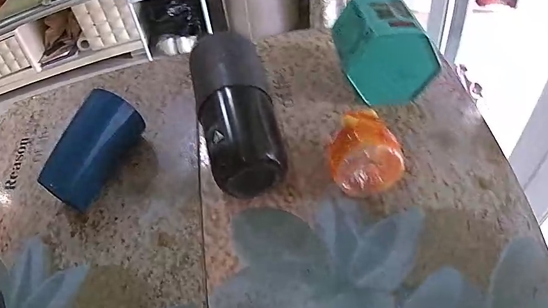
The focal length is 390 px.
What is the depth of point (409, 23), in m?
0.335
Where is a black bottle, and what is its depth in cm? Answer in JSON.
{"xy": [228, 75], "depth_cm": 35.7}
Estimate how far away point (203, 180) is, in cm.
39.0
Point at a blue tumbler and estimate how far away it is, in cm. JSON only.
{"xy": [103, 130], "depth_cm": 37.0}
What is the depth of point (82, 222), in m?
0.384
